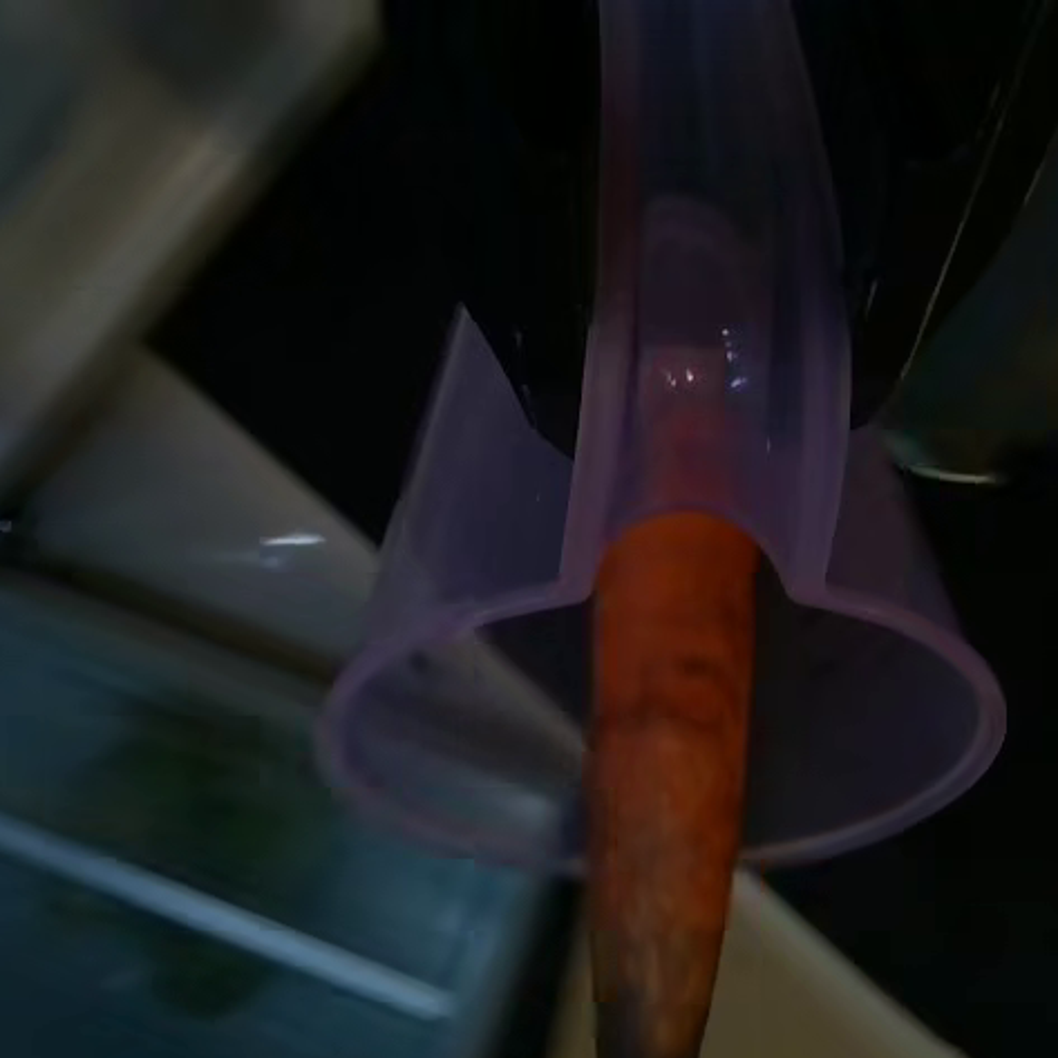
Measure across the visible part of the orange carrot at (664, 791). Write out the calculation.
Actual size ≈ 1.7 cm
Edges: (587, 788), (743, 796)
Apparent size = sqrt((743 - 587)^2 + (796 - 788)^2) = 156 px
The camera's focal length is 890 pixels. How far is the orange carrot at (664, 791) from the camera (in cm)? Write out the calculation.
Distance = focal length * actual size / apparent size = 890 * 1.7 / 156 = 9.7 cm
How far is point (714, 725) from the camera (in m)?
0.092
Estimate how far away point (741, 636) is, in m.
0.092
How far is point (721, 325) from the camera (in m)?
0.084
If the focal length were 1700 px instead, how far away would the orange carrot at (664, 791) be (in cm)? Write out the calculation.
Distance = focal length * actual size / apparent size = 1700 * 1.7 / 156 = 18.5 cm
